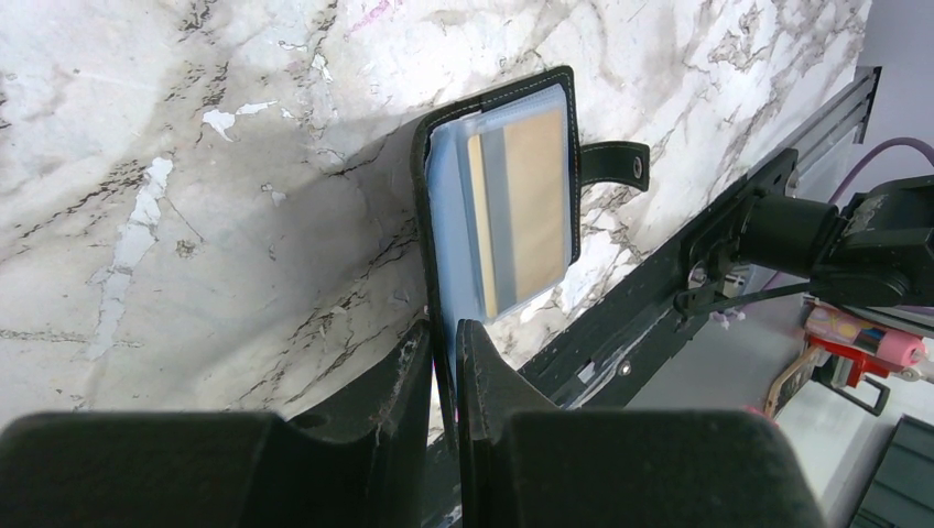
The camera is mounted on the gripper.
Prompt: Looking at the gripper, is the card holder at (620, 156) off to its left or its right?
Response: For the card holder at (620, 156), it's right.

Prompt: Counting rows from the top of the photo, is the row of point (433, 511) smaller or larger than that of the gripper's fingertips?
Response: The row number is larger for point (433, 511).

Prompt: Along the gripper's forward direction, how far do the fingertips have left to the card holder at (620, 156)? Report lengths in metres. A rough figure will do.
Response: Around 0.10 m forward.

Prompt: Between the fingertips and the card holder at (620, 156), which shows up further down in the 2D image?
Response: The fingertips are further down in the 2D image.

